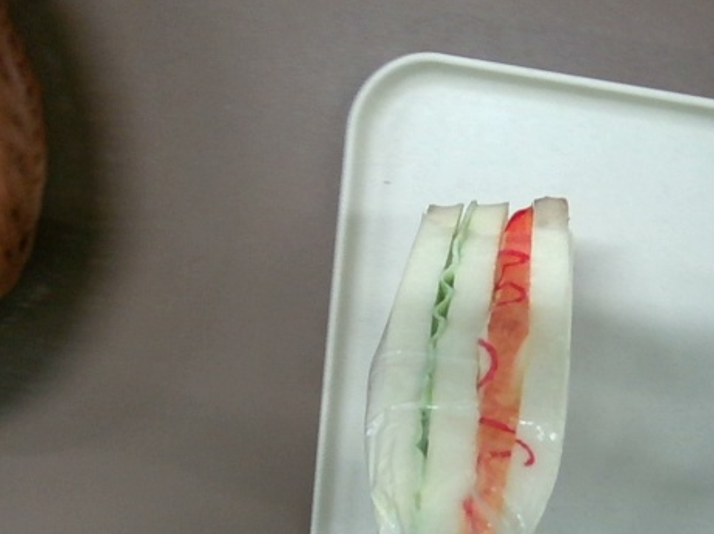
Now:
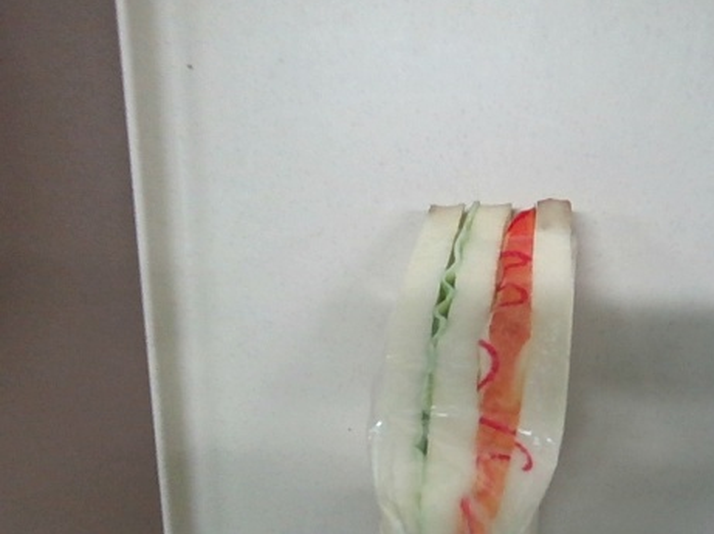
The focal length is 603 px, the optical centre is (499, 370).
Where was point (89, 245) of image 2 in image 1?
[279, 302]
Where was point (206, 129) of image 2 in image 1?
[391, 227]
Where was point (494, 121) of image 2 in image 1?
[618, 247]
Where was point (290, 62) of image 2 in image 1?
[466, 186]
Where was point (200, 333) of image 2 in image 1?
[359, 379]
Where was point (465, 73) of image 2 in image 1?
[601, 210]
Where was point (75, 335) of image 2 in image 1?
[254, 370]
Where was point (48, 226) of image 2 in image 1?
[249, 285]
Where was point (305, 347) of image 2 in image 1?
hidden
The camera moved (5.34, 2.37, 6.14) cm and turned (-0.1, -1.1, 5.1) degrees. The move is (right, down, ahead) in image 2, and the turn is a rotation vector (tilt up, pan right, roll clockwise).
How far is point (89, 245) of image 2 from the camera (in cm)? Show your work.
Match in image 1: (279, 302)
Lens distortion: small
Corrected for the turn = (279, 302) rotated by (0.1, 1.1, -5.1) degrees = (287, 321)
Shift in x = 287 − 89 = 198 px
Pixels from centre = 287 − 499 = -212 px
Depth = (focal length × move right − pixels from centre × move ahead) ÷ shift = (603 × 5.34 − (-212) × 6.14) ÷ 198 = (3220.02 − (-1301.68)) ÷ 198 = 4521.7 ÷ 198 = 22.8 cm
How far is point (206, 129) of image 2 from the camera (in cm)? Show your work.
Match in image 1: (391, 227)
Lens distortion: small
Corrected for the turn = (391, 227) rotated by (0.1, 1.1, -5.1) degrees = (391, 236)
Shift in x = 391 − 206 = 185 px
Pixels from centre = 391 − 499 = -108 px
Depth = (focal length × move right − pixels from centre × move ahead) ÷ shift = (603 × 5.34 − (-108) × 6.14) ÷ 185 = (3220.02 − (-663.12)) ÷ 185 = 3883.14 ÷ 185 = 21.0 cm
